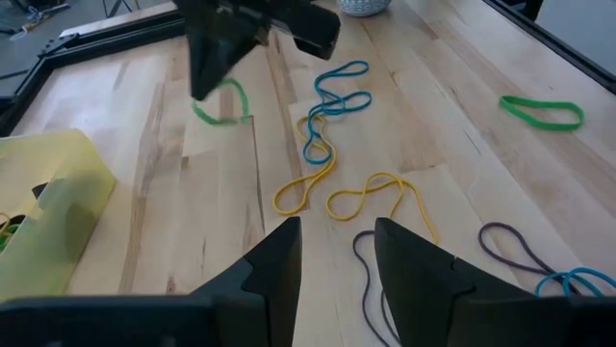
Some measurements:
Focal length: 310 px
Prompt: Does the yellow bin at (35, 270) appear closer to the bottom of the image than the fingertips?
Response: yes

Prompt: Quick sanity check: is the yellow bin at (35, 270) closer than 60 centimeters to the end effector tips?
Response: yes

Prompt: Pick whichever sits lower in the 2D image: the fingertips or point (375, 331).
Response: point (375, 331)

